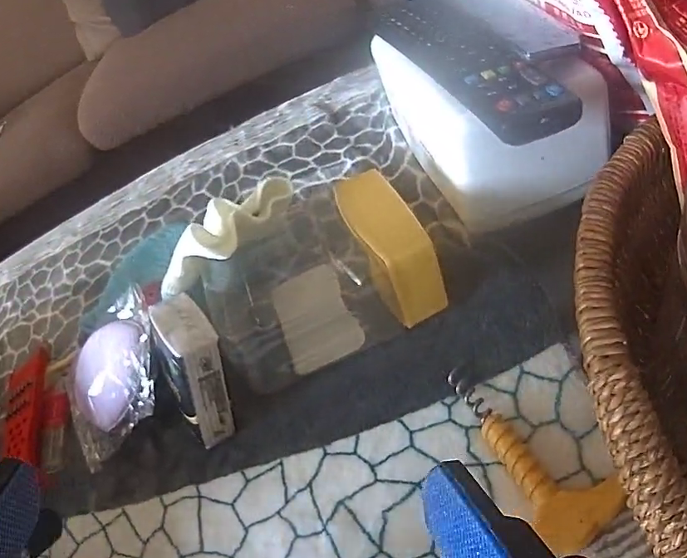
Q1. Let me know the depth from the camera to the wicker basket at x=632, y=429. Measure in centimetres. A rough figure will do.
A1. 15 cm

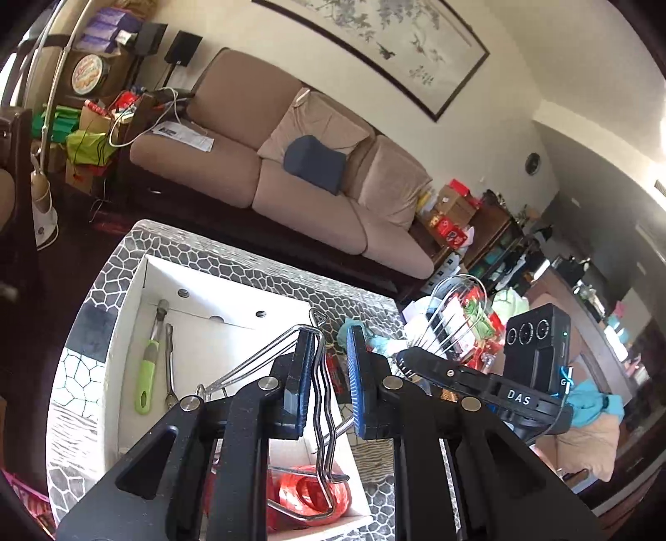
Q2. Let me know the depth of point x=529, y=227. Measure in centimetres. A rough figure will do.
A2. 274 cm

